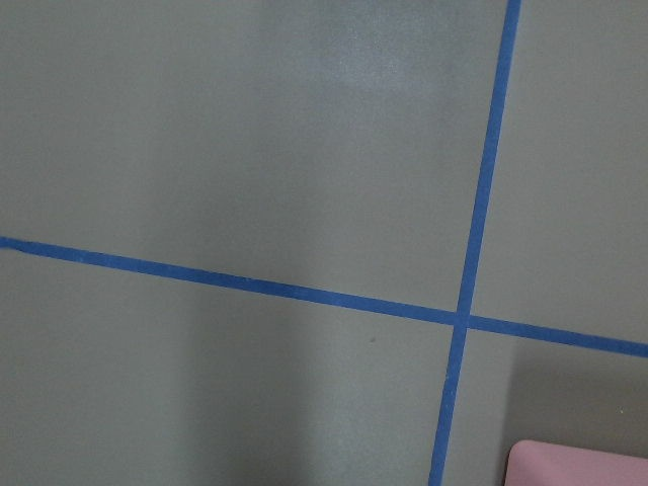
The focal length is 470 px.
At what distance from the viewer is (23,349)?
355 millimetres

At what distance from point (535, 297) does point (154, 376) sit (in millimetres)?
290

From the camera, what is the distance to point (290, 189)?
35.1 cm

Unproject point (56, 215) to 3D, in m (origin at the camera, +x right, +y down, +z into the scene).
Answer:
(-0.204, -0.020, 0.355)

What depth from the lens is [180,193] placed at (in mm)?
353

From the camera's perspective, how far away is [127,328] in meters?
0.353

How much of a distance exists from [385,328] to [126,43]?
29.1 centimetres

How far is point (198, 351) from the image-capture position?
0.351 metres

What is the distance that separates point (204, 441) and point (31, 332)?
0.155 m

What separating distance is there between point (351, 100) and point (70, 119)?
0.214 metres

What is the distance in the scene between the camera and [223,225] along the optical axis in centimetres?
35.2

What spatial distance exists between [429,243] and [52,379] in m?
0.303

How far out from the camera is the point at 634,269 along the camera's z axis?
13.53 inches

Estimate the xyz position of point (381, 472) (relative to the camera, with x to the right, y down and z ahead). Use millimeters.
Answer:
(42, 171, 347)

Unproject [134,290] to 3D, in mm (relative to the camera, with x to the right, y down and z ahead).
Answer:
(-144, 37, 353)

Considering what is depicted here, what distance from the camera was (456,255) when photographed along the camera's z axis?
34.7cm

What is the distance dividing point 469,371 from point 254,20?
1.007 ft

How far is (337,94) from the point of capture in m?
0.350
